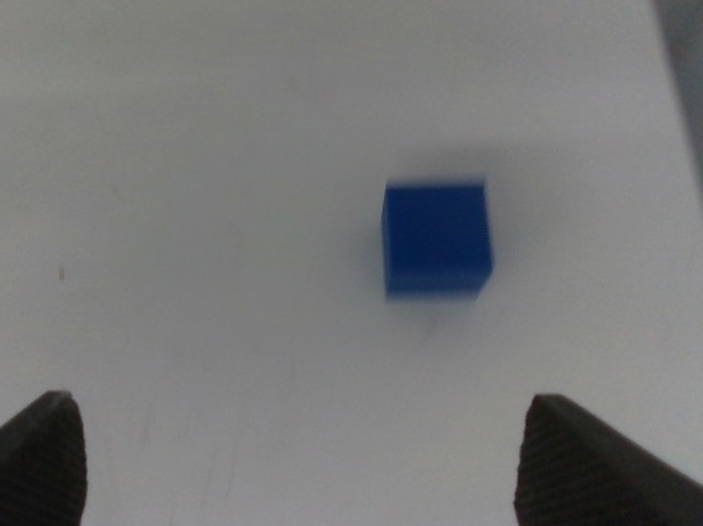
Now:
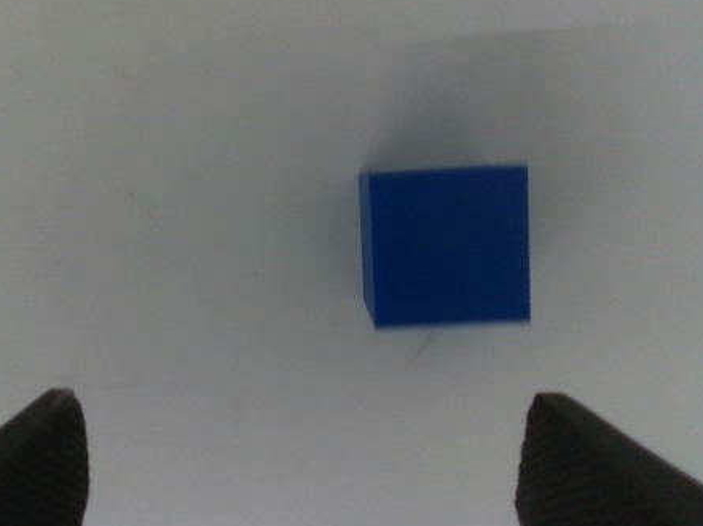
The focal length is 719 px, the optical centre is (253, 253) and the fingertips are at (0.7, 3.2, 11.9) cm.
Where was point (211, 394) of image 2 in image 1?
[274, 364]
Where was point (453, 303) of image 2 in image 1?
[442, 265]
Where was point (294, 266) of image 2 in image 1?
[337, 277]
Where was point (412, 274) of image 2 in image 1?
[414, 247]
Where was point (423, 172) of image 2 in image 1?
[419, 187]
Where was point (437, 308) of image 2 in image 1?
[432, 268]
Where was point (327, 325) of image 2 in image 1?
[360, 318]
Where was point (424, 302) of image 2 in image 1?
[423, 264]
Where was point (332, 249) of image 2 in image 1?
[365, 268]
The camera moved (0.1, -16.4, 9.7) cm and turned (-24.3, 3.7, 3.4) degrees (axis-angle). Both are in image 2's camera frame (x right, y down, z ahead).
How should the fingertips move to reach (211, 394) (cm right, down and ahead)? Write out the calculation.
In image 1: (274, 364)
Lens distortion: small
Without the rotation = (274, 364) rotated by (24.3, -3.7, -3.4) degrees = (224, 53)
Disparity in y = 53 - 394 = -341 px
Pixels from centre = 53 - 253 = -200 px
Depth = (focal length × move down - pixels from centre × move ahead) / disparity = (719 × (-16.4) - (-200) × 9.7) / (-341) = (-11791.6 - (-1940)) / (-341) = -9851.6 / (-341) = 28.9 cm
Right of the camera = (x - centre x) × depth / focal length = (211 - 253) × 28.9 / 719 = -1.7 cm
Down from the camera = (y - centre y) × depth / focal length = (394 - 253) × 28.9 / 719 = 5.7 cm
From the fingertips = (right, down, depth) - fingertips = (-1.7, 5.7, 28.9) - (0.7, 3.2, 11.9) = (-2.4, 2.5, 17.0) cm
Between the fingers? no
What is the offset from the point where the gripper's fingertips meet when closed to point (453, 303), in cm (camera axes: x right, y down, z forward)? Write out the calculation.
In image 1: (442, 265)
Lens distortion: small
Without the rotation = (442, 265) rotated by (24.3, -3.7, -3.4) degrees = (398, -66)
Disparity in y = -66 - 303 = -369 px
Pixels from centre = -66 - 253 = -319 px
Depth = (focal length × move down - pixels from centre × move ahead) / disparity = (719 × (-16.4) - (-319) × 9.7) / (-369) = (-11791.6 - (-3094.3)) / (-369) = -8697.3 / (-369) = 23.6 cm
Right of the camera = (x - centre x) × depth / focal length = (453 - 253) × 23.6 / 719 = 6.6 cm
Down from the camera = (y - centre y) × depth / focal length = (303 - 253) × 23.6 / 719 = 1.6 cm
From the fingertips = (right, down, depth) - fingertips = (6.6, 1.6, 23.6) - (0.7, 3.2, 11.9) = (5.9, -1.6, 11.7) cm
Between the fingers? no
